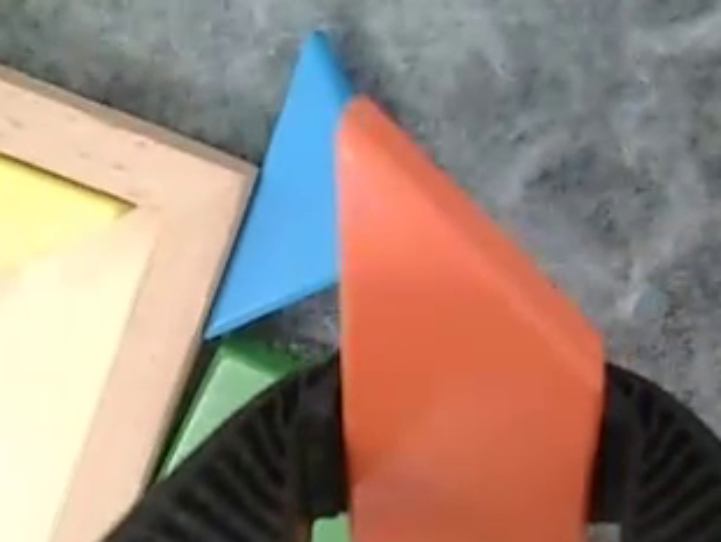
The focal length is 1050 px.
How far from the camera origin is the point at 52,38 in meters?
0.160

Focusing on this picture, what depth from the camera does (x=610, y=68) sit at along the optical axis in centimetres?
15.1

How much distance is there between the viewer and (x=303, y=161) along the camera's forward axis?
154 millimetres

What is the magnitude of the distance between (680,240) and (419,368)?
2.48 inches

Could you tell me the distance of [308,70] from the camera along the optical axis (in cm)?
15.1

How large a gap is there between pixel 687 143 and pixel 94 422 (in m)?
0.099

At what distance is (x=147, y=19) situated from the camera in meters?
0.158

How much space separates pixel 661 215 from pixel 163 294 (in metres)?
0.075

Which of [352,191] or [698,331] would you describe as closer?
[352,191]

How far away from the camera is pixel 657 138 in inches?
6.01

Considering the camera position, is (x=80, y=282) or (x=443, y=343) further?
(x=80, y=282)

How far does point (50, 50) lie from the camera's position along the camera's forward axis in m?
0.161

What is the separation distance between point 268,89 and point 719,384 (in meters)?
0.083

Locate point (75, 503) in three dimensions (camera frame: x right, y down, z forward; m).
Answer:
(-0.043, 0.036, 0.173)

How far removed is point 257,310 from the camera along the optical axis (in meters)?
0.160

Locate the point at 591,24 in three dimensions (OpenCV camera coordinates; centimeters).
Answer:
(3.4, -3.6, 15.0)
